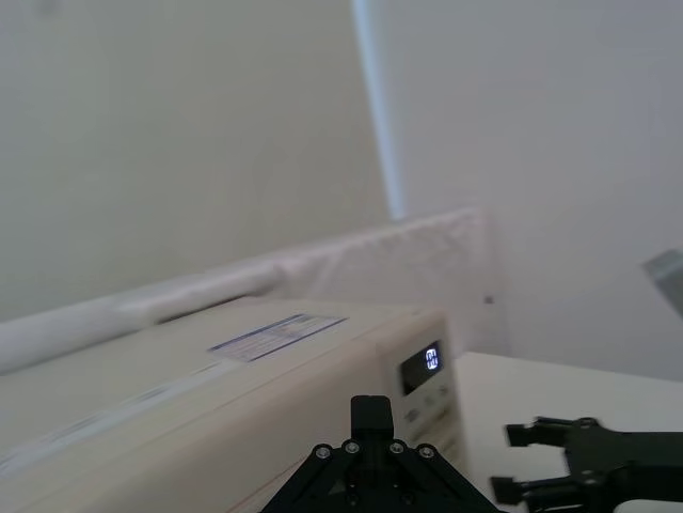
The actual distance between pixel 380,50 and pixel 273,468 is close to 92 cm.
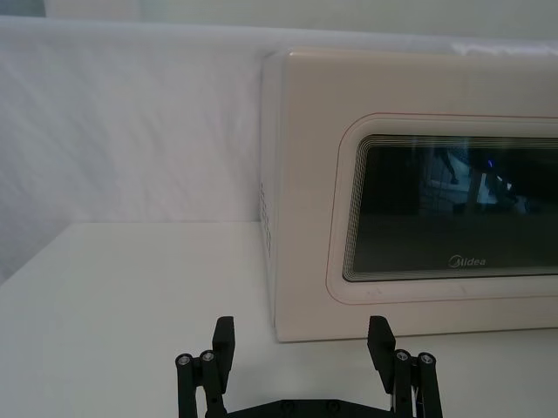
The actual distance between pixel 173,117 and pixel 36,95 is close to 18 cm.
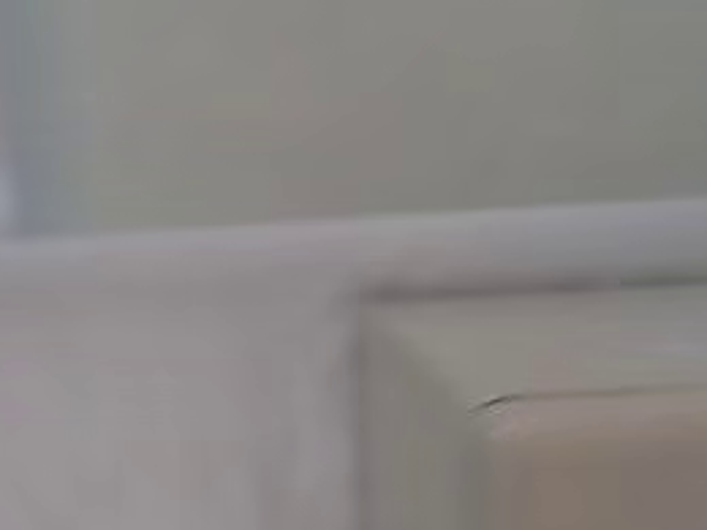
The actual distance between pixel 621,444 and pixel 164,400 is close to 33 cm.
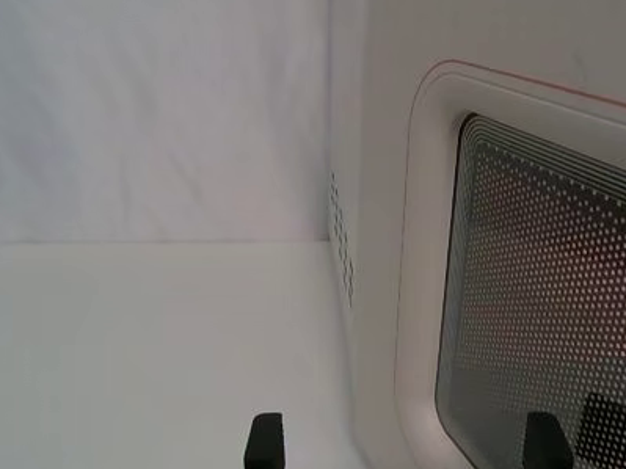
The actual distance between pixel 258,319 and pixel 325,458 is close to 15 cm.
